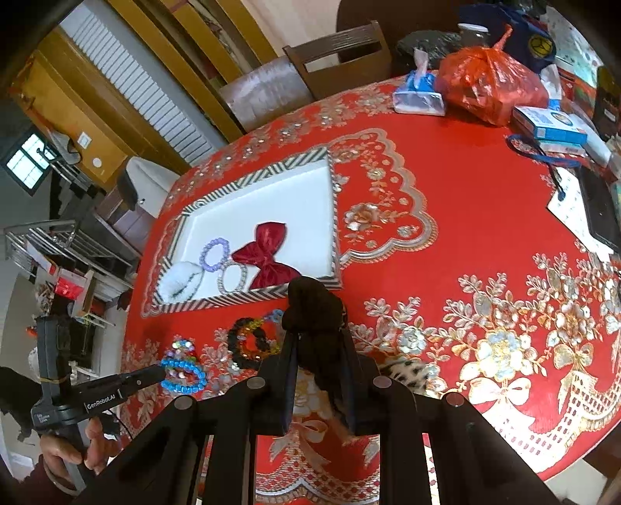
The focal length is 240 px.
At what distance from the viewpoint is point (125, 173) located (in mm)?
718

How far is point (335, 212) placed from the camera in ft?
1.02

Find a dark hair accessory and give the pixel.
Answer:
(311, 307)

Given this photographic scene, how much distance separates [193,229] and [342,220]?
32.3 centimetres

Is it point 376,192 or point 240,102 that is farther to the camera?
point 240,102

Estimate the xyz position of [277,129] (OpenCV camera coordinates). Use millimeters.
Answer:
(-90, -365, 520)

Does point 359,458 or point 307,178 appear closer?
point 359,458

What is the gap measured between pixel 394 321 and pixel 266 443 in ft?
0.63

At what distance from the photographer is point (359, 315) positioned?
240mm

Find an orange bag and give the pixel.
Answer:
[489,82]

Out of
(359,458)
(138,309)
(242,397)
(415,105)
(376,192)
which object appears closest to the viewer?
(242,397)

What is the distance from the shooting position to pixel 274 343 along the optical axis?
26.2 centimetres

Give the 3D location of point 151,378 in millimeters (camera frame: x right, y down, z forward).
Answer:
(-179, 115, 204)

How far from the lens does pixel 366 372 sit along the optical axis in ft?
0.26

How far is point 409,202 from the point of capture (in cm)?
27.6

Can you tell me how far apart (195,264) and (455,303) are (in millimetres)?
367

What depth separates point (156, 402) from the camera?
0.29m

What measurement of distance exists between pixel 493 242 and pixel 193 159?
130.8cm

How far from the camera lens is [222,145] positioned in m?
1.10
